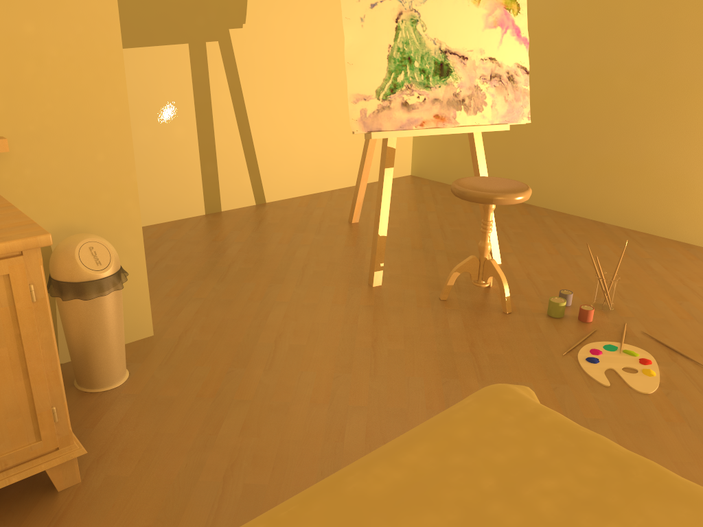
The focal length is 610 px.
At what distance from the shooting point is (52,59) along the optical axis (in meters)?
1.94

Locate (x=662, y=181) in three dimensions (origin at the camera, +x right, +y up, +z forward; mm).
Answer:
(1911, 504, 3737)

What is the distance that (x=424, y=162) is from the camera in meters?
5.16

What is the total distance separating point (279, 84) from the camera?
4165 millimetres

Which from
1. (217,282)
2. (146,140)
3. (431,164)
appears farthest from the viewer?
(431,164)

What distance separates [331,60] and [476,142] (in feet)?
5.66

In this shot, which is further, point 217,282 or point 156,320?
point 217,282

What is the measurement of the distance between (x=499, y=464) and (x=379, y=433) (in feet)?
2.64

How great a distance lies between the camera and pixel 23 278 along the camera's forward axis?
141cm

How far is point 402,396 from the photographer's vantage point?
6.86 feet

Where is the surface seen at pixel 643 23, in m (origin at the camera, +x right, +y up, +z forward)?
(1.74, 1.43, 3.62)

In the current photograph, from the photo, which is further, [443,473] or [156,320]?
[156,320]

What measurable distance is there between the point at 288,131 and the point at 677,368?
295cm

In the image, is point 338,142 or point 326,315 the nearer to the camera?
point 326,315

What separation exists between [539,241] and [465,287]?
930 mm

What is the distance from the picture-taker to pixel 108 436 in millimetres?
1856

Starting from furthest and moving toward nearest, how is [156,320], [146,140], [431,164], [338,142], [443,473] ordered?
[431,164] > [338,142] > [146,140] > [156,320] > [443,473]

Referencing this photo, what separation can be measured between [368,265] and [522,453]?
2.13m

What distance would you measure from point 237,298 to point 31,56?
4.31 ft

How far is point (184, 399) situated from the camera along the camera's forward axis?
2.05 m

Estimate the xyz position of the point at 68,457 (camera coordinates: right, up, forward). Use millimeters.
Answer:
(-746, -511, 1604)

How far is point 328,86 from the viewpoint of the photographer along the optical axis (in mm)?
4450

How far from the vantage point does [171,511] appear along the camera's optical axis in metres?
1.58
